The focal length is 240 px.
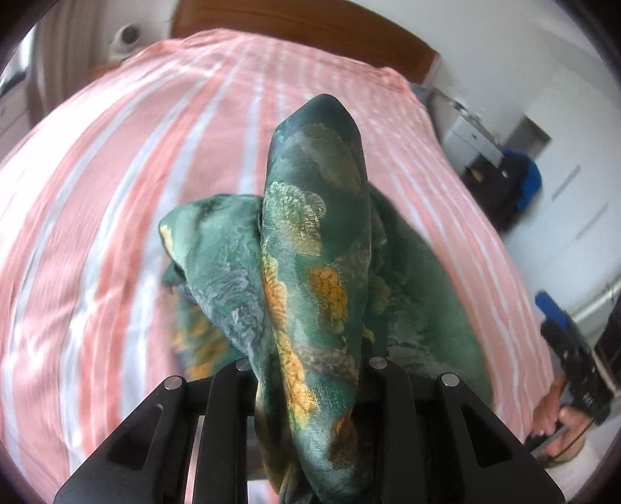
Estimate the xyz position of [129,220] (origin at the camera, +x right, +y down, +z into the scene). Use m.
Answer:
(-0.226, -0.049, 0.240)

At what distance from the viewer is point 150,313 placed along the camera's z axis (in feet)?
0.66

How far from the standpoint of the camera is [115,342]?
0.554 ft

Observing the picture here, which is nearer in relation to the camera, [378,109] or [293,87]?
[293,87]

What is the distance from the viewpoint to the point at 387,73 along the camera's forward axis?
1.10m

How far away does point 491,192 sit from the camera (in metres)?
1.35

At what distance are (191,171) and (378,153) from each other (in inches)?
20.32

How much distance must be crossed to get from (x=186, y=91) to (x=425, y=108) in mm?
1373

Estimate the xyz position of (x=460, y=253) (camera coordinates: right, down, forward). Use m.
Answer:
(0.364, -0.013, 0.491)

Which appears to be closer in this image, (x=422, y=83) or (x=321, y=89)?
(x=321, y=89)

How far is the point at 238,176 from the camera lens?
1.158ft

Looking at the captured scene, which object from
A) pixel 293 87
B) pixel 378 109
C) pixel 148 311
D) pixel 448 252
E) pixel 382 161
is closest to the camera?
pixel 148 311

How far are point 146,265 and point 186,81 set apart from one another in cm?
63.9

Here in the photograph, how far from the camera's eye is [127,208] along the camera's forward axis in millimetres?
246

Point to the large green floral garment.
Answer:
(314,271)

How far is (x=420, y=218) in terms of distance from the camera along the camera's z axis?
0.50 metres

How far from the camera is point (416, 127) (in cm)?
103.2

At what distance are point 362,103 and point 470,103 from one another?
1.34 metres
